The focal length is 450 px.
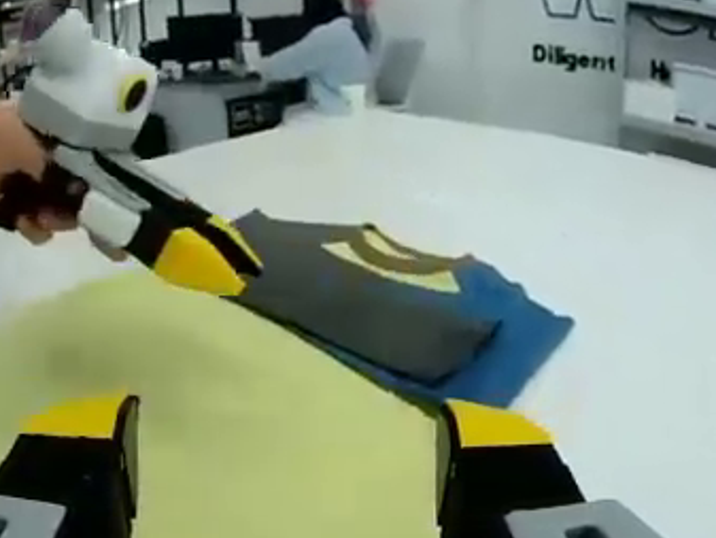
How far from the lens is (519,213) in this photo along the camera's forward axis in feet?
1.858

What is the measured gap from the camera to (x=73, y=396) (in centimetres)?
25.1

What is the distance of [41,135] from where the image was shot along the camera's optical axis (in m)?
0.205

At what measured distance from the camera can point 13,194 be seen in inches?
8.74

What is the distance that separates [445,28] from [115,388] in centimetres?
267.4

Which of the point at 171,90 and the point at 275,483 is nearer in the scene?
the point at 275,483

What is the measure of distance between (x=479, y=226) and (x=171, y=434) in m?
0.411

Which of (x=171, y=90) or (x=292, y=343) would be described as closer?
(x=292, y=343)

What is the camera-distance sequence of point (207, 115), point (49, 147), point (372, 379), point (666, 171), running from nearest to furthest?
1. point (49, 147)
2. point (372, 379)
3. point (666, 171)
4. point (207, 115)

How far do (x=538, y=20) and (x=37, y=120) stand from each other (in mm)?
2760

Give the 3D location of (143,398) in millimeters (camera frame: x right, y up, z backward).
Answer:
(-135, -90, -262)

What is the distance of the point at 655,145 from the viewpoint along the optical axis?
2.004m

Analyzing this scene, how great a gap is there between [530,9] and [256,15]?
9.633 ft

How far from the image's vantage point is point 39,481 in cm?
6.0

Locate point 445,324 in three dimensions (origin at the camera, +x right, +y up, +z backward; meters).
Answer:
(0.069, -0.044, -0.348)

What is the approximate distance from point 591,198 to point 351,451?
55.7 cm

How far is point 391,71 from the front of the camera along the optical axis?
2.267m

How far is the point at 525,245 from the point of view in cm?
48.2

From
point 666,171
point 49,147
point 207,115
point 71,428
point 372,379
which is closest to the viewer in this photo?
point 71,428

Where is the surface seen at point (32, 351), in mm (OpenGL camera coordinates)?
(-247, -76, -282)

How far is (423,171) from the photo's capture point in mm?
718

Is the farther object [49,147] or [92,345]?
[92,345]

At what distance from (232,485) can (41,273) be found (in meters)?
0.330
